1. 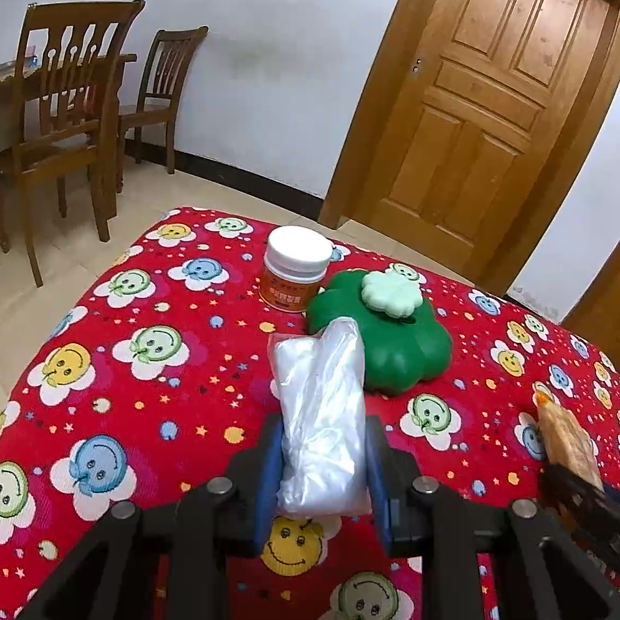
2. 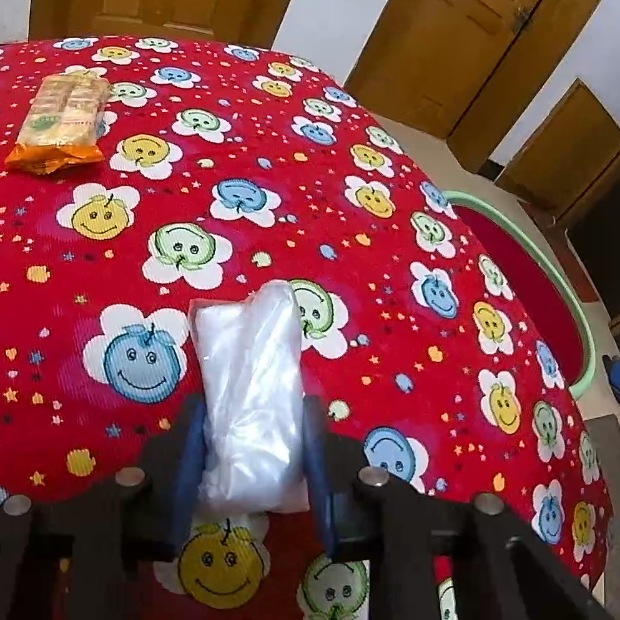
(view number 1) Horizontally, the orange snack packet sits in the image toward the right.
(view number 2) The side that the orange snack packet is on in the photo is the left.
